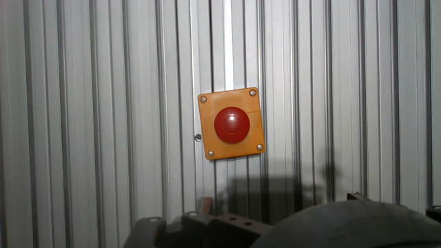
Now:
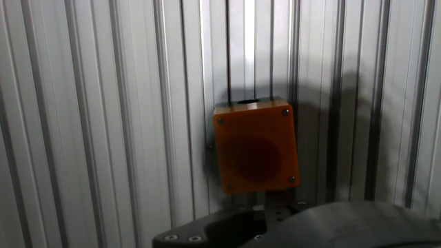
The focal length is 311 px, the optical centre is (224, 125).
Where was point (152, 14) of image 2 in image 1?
[154, 32]
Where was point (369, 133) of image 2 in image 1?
[325, 123]
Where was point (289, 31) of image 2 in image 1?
[257, 44]
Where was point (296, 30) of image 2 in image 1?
[262, 43]
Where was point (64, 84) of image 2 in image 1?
[83, 84]
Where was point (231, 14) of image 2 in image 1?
[213, 31]
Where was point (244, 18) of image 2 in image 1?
[223, 34]
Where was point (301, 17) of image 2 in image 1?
[265, 34]
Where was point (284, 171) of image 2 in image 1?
[253, 139]
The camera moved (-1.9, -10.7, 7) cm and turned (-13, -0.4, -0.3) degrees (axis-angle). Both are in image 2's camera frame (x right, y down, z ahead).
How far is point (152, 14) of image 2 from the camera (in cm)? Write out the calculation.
In image 1: (154, 32)
Lens distortion: small
Corrected for the turn = (154, 32) rotated by (13, 0.4, 0.3) degrees = (150, -52)
Disparity in y = -52 - 14 = -66 px
Pixels from centre = -52 - 125 = -177 px
Depth = (focal length * move down - pixels from centre * move ahead) / disparity = (311 * (-10.7) - (-177) * 7) / (-66) = (-3327.7 - (-1239)) / (-66) = -2088.7 / (-66) = 31.6 cm
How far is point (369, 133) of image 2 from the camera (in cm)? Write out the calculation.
In image 1: (325, 123)
Lens distortion: small
Corrected for the turn = (325, 123) rotated by (13, 0.4, 0.3) degrees = (330, 52)
Disparity in y = 52 - 133 = -81 px
Pixels from centre = 52 - 125 = -73 px
Depth = (focal length * move down - pixels from centre * move ahead) / disparity = (311 * (-10.7) - (-73) * 7) / (-81) = (-3327.7 - (-511)) / (-81) = -2816.7 / (-81) = 34.8 cm
